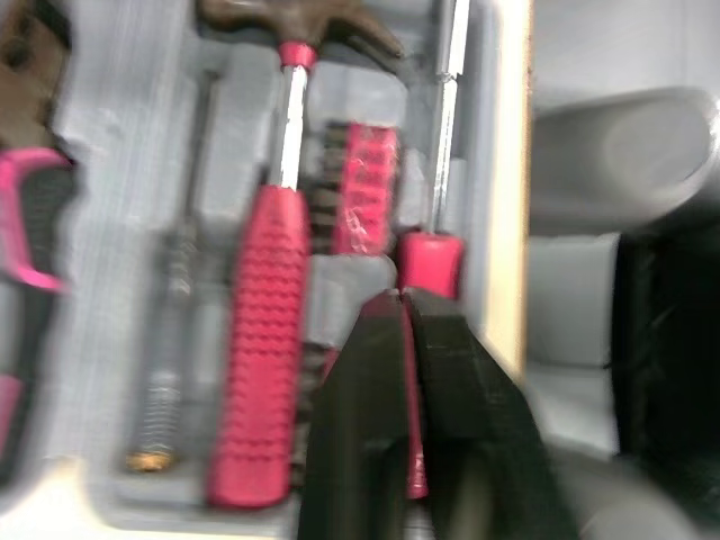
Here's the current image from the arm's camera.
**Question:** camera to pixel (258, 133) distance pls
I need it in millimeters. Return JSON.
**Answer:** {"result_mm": 151}

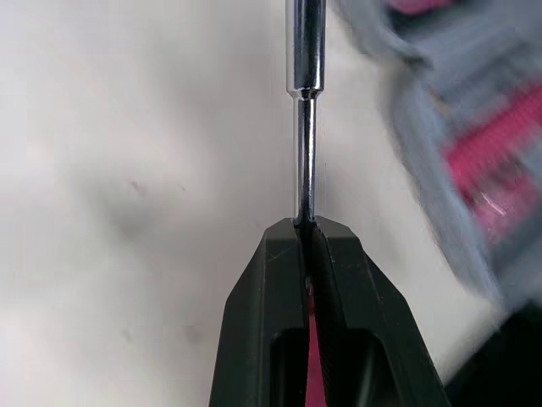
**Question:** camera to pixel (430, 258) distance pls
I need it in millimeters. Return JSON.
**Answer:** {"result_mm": 165}

